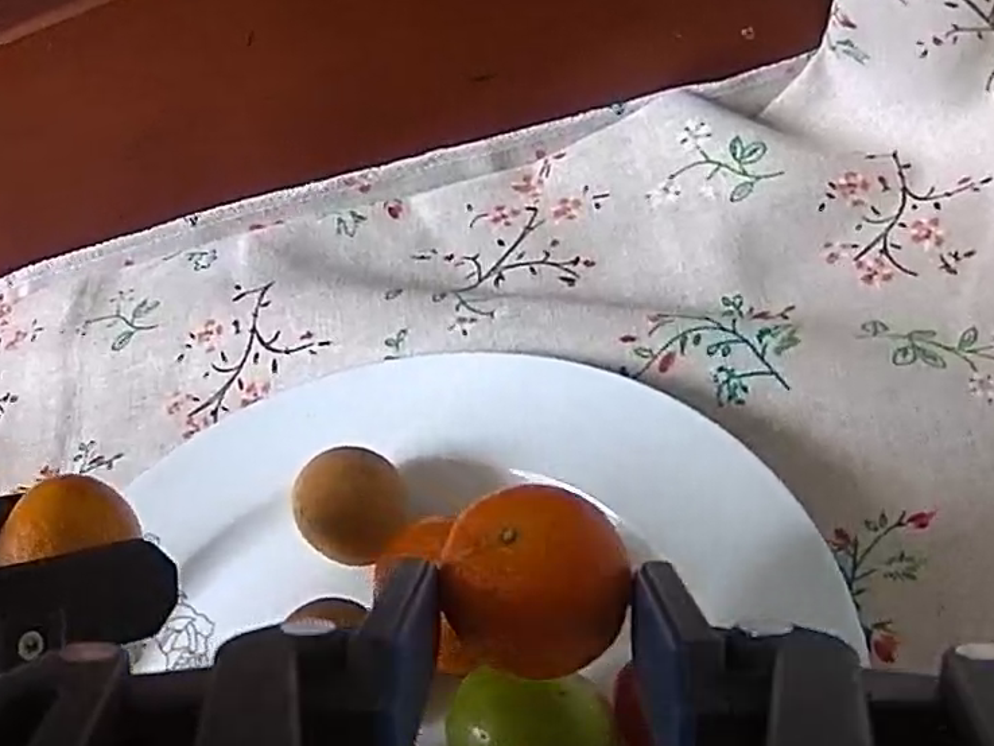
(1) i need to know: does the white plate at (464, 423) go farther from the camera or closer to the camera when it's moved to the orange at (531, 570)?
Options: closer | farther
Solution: closer
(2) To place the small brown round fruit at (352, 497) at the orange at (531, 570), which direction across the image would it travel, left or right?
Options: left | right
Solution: right
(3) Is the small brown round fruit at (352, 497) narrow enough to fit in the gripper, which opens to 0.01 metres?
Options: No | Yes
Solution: No
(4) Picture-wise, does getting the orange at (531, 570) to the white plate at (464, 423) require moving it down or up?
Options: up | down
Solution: up
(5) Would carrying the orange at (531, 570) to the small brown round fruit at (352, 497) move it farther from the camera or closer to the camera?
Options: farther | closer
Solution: farther
